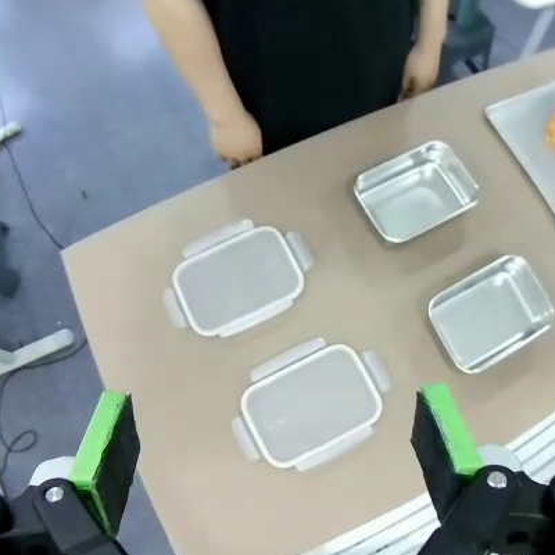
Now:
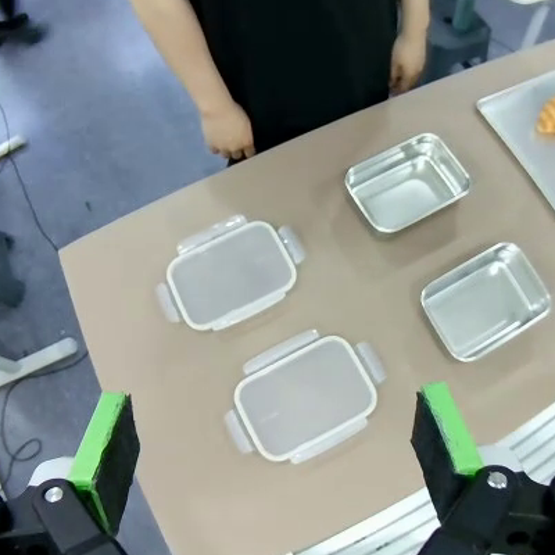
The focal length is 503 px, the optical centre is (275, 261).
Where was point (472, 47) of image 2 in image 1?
[475, 45]
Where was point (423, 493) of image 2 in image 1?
[425, 495]
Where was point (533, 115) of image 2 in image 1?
[541, 125]
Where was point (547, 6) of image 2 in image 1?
[553, 9]
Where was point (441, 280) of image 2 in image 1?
[449, 291]
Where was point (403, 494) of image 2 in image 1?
[405, 499]
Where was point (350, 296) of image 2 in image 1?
[357, 304]
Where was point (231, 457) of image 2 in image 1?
[237, 463]
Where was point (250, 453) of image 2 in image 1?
[256, 459]
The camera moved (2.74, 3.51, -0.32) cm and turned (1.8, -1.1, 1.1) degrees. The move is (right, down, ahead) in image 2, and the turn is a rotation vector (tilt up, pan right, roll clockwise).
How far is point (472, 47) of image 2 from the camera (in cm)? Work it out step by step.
Same point in image 1: (475, 45)
Lens distortion: too large to triangulate
Estimated depth ≈ 154.9 cm
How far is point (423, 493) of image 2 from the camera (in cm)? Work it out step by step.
Same point in image 1: (425, 495)
Lens distortion: too large to triangulate
Estimated depth ≈ 76.1 cm
